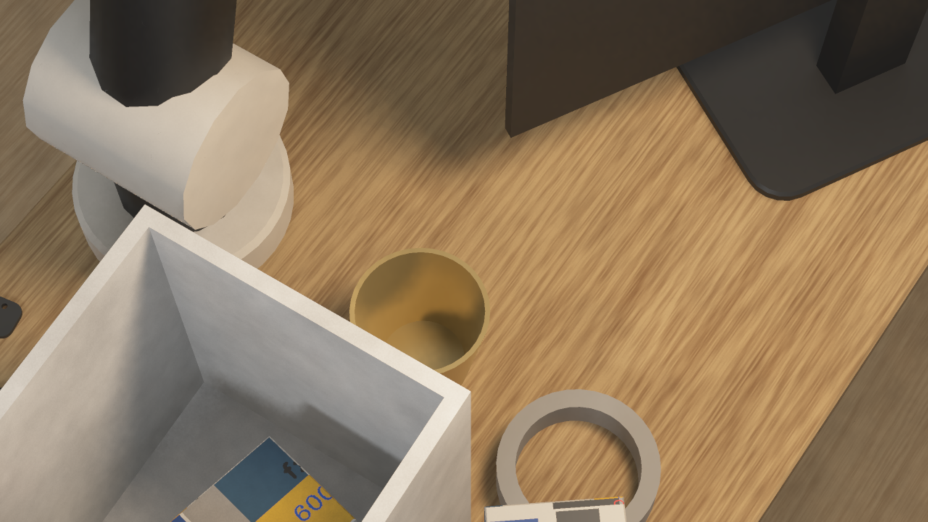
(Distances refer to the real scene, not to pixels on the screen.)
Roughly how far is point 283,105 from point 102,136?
0.380ft

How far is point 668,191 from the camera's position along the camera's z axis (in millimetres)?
1205

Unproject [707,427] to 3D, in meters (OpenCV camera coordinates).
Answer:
(0.151, 0.103, 1.134)

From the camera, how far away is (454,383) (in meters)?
0.91

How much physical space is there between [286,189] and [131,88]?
6.71 inches

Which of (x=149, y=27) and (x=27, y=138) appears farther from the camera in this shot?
(x=27, y=138)

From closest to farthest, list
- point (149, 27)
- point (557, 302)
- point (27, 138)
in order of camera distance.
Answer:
point (149, 27), point (557, 302), point (27, 138)

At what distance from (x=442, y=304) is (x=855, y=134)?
30.3 cm

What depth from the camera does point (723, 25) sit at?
112.3 cm

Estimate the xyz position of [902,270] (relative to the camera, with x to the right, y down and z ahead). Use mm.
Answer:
(283, 6, 1180)

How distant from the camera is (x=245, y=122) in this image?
3.495 feet

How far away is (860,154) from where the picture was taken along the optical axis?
1.21m

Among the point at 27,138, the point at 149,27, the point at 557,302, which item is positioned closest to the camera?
the point at 149,27

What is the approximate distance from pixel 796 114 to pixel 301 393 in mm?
399

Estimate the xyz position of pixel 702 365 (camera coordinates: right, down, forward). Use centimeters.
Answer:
(15.0, 6.6, 115.2)

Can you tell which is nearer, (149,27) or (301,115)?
(149,27)

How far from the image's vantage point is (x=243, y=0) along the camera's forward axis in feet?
4.17

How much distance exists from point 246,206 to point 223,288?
0.20 metres

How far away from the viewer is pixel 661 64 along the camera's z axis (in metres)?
1.13

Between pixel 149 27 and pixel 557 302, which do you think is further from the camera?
pixel 557 302

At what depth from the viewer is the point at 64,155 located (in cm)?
227.3

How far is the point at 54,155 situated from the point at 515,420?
1.30 metres

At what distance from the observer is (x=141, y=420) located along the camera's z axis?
1.08 meters
